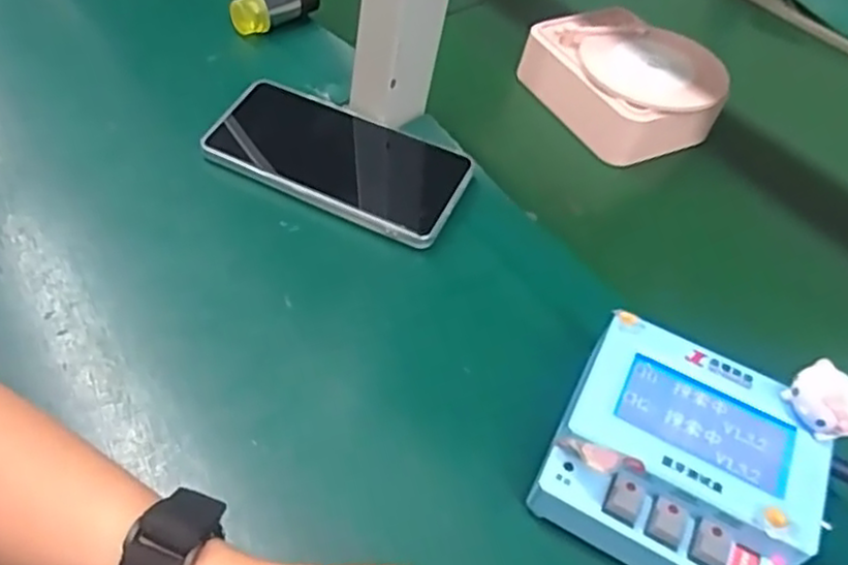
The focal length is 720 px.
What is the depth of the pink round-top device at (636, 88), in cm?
53.2
